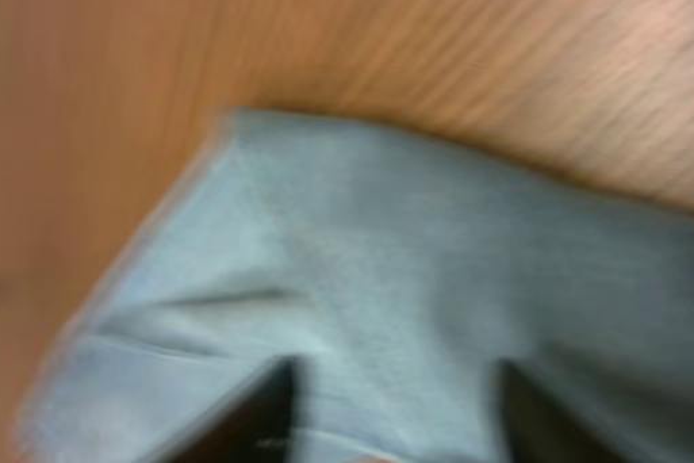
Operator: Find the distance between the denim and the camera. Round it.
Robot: 8 inches
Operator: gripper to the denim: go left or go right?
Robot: left
